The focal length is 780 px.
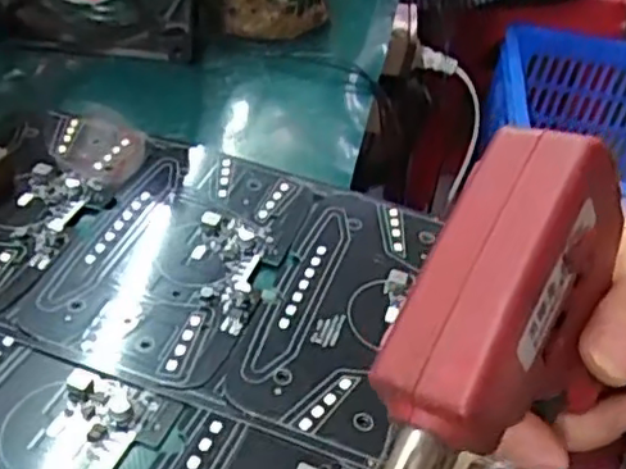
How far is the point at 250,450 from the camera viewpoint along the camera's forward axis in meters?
0.243

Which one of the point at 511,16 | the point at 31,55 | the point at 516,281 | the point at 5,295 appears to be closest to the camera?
the point at 516,281

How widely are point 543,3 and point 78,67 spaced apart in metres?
1.081

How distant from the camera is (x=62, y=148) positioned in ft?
1.163

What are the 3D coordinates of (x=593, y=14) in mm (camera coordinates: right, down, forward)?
(494, -389, 1403)

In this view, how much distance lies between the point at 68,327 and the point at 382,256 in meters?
0.127

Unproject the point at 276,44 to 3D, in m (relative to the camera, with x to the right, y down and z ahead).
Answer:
(-0.022, -0.112, 0.457)

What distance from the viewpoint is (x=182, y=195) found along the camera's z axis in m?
0.336

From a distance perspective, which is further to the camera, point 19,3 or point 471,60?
point 471,60

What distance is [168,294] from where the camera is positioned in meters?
0.288

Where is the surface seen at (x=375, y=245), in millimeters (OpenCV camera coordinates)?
(26, 5, 327)

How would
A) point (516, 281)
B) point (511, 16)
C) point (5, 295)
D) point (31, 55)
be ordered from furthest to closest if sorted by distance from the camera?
1. point (511, 16)
2. point (31, 55)
3. point (5, 295)
4. point (516, 281)

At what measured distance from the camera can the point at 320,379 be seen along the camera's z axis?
0.875ft

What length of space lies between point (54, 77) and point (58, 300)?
0.611 ft

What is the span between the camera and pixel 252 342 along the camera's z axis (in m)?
0.277

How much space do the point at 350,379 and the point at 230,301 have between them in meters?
0.055

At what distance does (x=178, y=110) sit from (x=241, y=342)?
0.186 meters

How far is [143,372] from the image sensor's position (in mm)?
260

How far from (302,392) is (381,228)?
99 mm

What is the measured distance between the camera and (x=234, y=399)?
25.6 centimetres

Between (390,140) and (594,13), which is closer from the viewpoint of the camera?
(390,140)

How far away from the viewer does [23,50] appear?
0.420 metres
